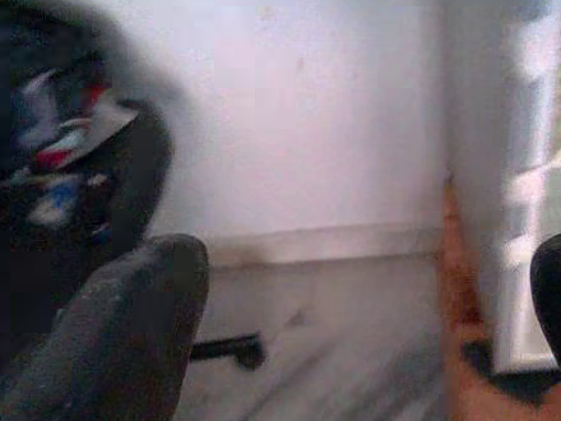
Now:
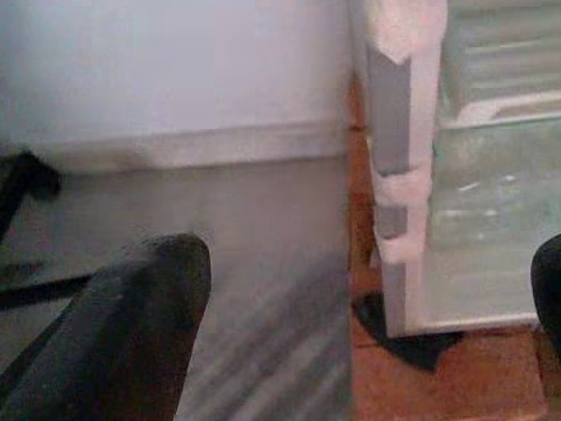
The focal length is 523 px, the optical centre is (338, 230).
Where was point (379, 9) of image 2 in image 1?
[532, 46]
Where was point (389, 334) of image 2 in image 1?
[497, 369]
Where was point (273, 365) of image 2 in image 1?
out of view
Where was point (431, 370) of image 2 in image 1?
[537, 405]
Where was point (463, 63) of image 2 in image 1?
[558, 124]
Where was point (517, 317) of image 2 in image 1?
out of view
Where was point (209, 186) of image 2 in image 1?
[316, 278]
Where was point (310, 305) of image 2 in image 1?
[408, 378]
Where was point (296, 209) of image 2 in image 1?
[393, 297]
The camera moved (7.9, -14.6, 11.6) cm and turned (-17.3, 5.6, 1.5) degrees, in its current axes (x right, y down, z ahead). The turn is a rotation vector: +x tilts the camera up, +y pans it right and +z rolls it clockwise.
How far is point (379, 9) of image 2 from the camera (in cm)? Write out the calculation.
Match in image 1: (532, 46)
Lens distortion: small
Corrected for the turn = (532, 46) rotated by (17.3, -5.6, -1.5) degrees = (496, -154)
Disparity in y = -154 - 9 = -163 px
Pixels from centre = -154 - 230 = -384 px
Depth = (focal length * move down - pixels from centre * move ahead) / disparity = (523 * (-14.6) - (-384) * 11.6) / (-163) = (-7635.8 - (-4454.4)) / (-163) = -3181.4 / (-163) = 19.5 cm
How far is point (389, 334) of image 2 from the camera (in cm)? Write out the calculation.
Match in image 1: (497, 369)
Lens distortion: small
Corrected for the turn = (497, 369) rotated by (17.3, -5.6, -1.5) degrees = (440, 203)
Disparity in y = 203 - 334 = -131 px
Pixels from centre = 203 - 230 = -27 px
Depth = (focal length * move down - pixels from centre * move ahead) / disparity = (523 * (-14.6) - (-27) * 11.6) / (-131) = (-7635.8 - (-313.2)) / (-131) = -7322.6 / (-131) = 55.9 cm
